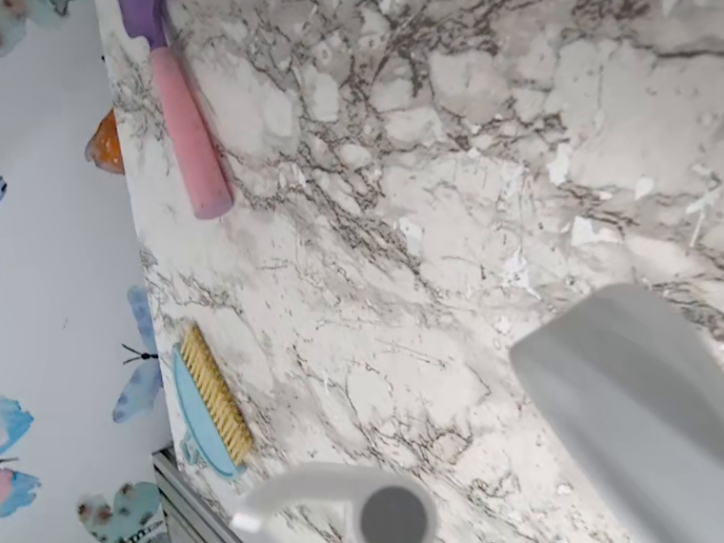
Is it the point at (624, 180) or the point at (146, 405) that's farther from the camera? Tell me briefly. The point at (146, 405), by depth.
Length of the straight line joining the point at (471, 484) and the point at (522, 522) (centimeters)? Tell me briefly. About 3.0 cm.
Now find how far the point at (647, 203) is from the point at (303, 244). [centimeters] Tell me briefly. roughly 19.9 cm
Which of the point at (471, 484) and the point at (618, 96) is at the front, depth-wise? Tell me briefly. The point at (618, 96) sits closer.
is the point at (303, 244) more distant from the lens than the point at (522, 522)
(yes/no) yes
